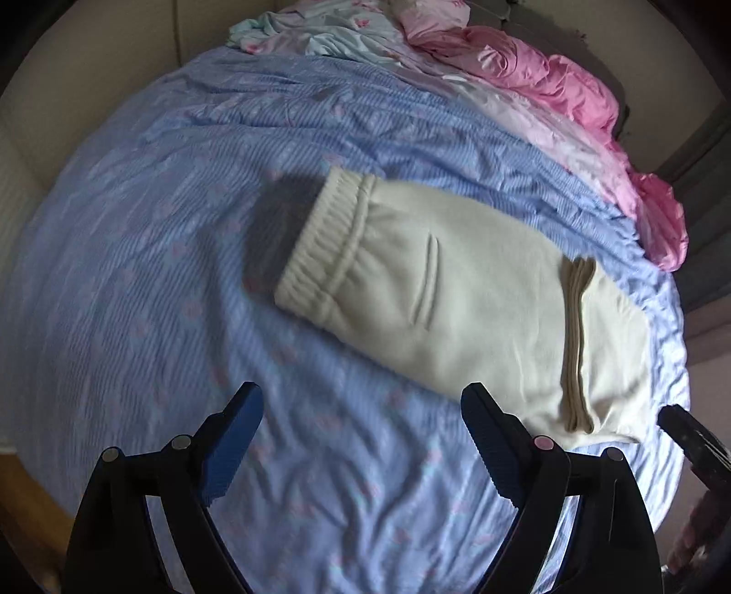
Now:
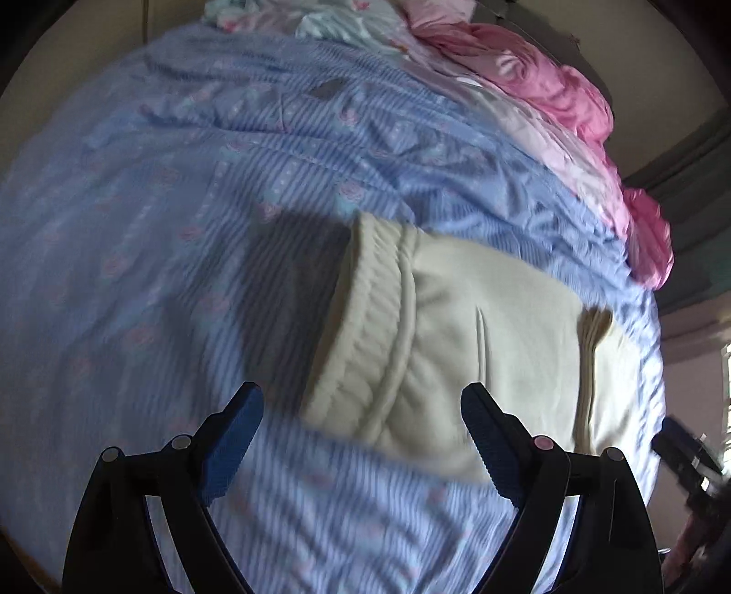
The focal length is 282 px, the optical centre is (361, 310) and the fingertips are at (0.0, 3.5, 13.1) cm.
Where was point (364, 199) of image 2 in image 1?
[344, 164]
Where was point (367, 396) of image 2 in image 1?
[321, 276]
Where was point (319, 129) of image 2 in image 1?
[315, 122]
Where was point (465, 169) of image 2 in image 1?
[435, 142]
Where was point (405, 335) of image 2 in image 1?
[354, 237]
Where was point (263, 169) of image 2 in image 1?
[271, 148]
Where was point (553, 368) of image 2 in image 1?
[527, 302]
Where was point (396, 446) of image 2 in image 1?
[344, 320]
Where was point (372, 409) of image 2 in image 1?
[325, 285]
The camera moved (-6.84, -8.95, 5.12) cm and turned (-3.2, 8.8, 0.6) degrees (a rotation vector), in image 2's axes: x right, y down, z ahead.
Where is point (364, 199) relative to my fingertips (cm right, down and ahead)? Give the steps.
In image 1: (344, 164)
Lens distortion: significant, but it mostly cancels in the depth
Without the rotation = (344, 164) rotated by (3.2, -8.8, -0.6) degrees = (297, 140)
Disparity in x = 297 - 364 = -67 px
Pixels from centre = 297 - 361 = -64 px
Depth = (focal length × move right - pixels from centre × move ahead) / disparity = (282 × (-6.84) - (-64) × 5.12) / (-67) = (-1928.88 - (-327.68)) / (-67) = -1601.2 / (-67) = 23.9 cm
Right of the camera ≈ 0.3 cm
Down from the camera ≈ -9.9 cm
Offset = (right, down, depth) - fingertips = (0.3, -9.9, 23.9) - (0.0, 3.5, 13.1) = (0.3, -13.4, 10.8) cm
Between the fingers? no
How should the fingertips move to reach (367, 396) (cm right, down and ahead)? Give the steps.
In image 1: (321, 276)
Lens distortion: small
Without the rotation = (321, 276) rotated by (3.2, -8.8, -0.6) degrees = (274, 259)
Disparity in y = 259 - 396 = -137 px
Pixels from centre = 259 - 310 = -51 px
Depth = (focal length × move down - pixels from centre × move ahead) / disparity = (282 × (-8.95) - (-51) × 5.12) / (-137) = (-2523.9 - (-261.12)) / (-137) = -2262.78 / (-137) = 16.5 cm
Right of the camera ≈ 0.3 cm
Down from the camera ≈ 5.2 cm
Offset = (right, down, depth) - fingertips = (0.3, 5.2, 16.5) - (0.0, 3.5, 13.1) = (0.3, 1.7, 3.4) cm
Between the fingers? no
